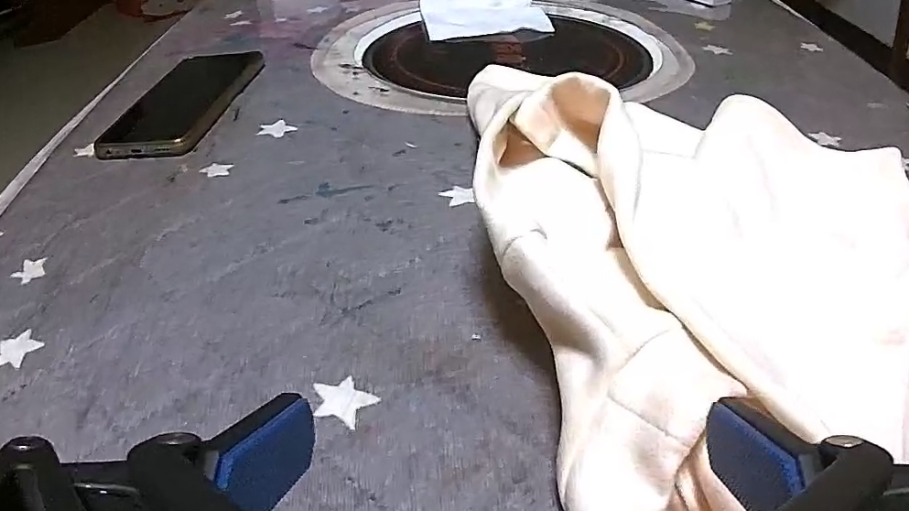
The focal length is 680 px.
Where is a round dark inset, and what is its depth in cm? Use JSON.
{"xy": [404, 59], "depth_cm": 52.5}
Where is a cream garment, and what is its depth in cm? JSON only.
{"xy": [683, 266], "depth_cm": 23.5}
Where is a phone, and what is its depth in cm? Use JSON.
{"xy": [195, 92], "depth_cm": 44.4}
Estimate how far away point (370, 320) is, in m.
0.265
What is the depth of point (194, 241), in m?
0.309
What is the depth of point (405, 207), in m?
0.334
